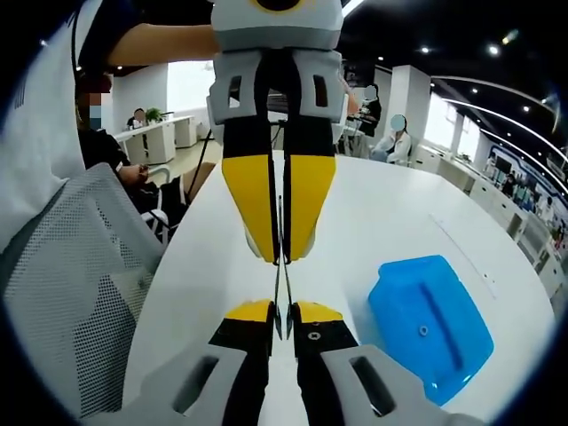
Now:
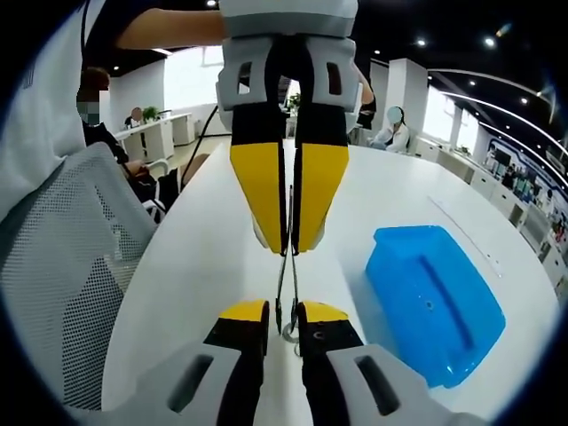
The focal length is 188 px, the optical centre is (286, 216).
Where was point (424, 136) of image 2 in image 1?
[426, 143]
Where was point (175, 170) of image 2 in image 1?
[177, 179]
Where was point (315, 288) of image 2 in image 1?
hidden
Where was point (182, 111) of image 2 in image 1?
[184, 113]
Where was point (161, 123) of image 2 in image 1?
[164, 125]
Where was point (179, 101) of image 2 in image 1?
[182, 103]
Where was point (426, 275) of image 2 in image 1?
[423, 301]
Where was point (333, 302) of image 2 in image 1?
hidden
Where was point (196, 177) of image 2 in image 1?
[202, 192]
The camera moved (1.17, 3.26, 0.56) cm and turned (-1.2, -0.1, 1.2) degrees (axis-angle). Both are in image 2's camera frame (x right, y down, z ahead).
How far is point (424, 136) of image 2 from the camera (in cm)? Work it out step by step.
Same point in image 1: (426, 143)
Lens distortion: too large to triangulate
Depth ≈ 343.8 cm
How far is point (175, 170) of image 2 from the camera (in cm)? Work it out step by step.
Same point in image 1: (177, 179)
Lens distortion: too large to triangulate
Depth ≈ 69.6 cm
